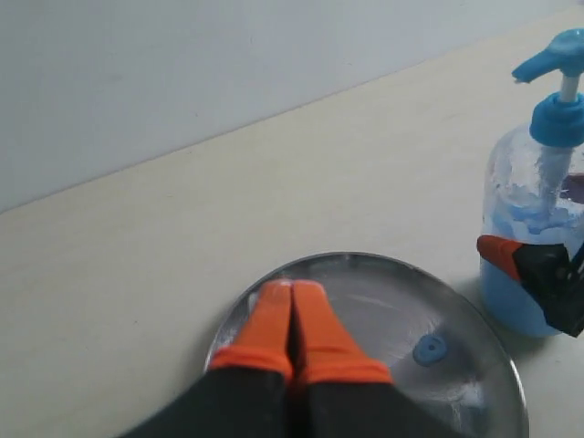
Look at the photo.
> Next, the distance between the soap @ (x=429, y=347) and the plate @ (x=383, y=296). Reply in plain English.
About 6.2 centimeters.
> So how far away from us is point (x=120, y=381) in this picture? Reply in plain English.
Estimated at 38.9 centimeters.
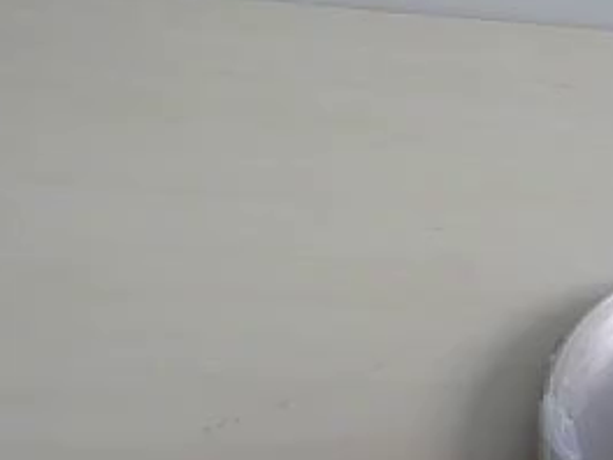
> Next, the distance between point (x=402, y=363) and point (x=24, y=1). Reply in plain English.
About 33.8 centimeters.
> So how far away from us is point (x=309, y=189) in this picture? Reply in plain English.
Estimated at 49.6 centimeters.
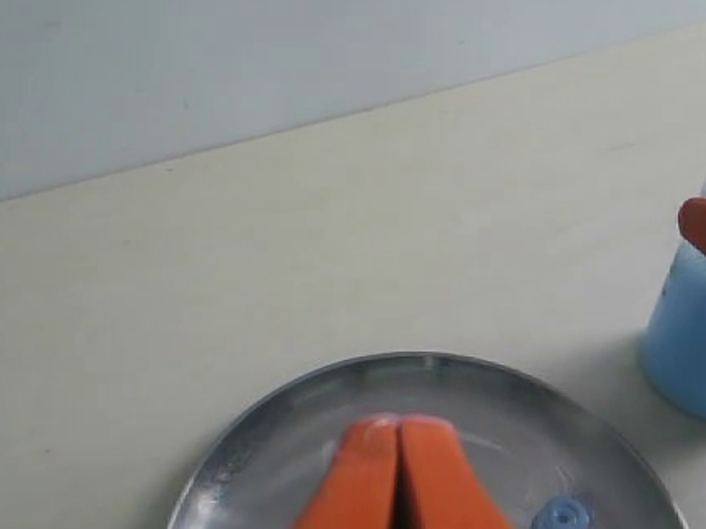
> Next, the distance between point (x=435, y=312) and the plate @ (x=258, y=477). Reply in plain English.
About 16.1 centimeters.
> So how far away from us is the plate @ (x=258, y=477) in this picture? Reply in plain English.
Estimated at 42.6 centimeters.
